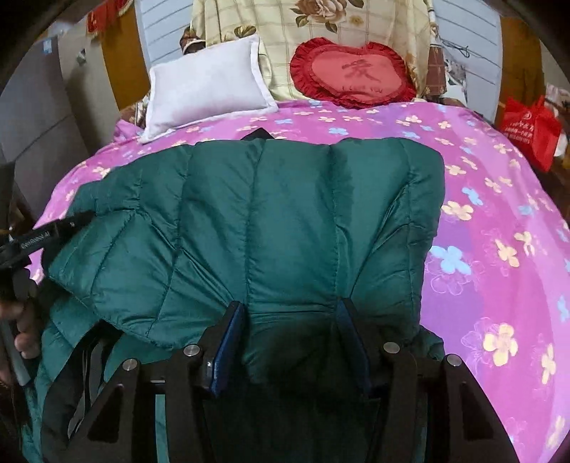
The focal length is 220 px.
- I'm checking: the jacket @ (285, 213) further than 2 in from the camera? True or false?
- true
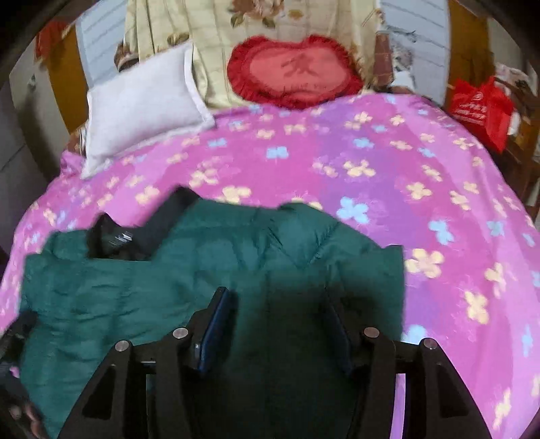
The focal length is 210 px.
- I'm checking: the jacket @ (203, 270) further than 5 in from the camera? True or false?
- true
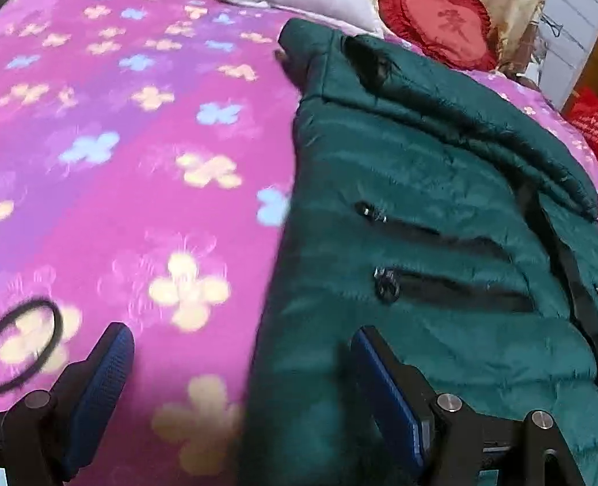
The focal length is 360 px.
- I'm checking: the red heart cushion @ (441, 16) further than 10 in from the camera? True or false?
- true
